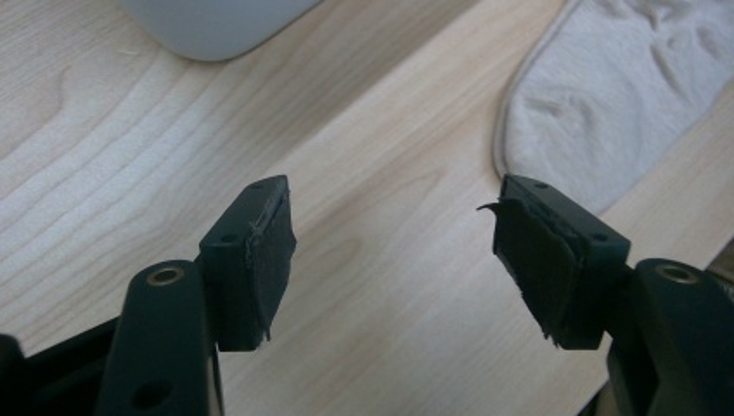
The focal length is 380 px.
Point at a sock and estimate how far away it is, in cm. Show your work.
Position in the image: (625, 73)
Opposite edges: (546, 34), (681, 135)
Apparent size = √((681 - 546)² + (135 - 34)²) = 169 px
Real size ≈ 8.8 cm
Depth = focal length × real size / apparent size = 380 × 8.8 / 169 = 19.8 cm
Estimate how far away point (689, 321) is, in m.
0.058
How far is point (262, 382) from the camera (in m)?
0.151
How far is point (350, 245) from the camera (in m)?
0.162
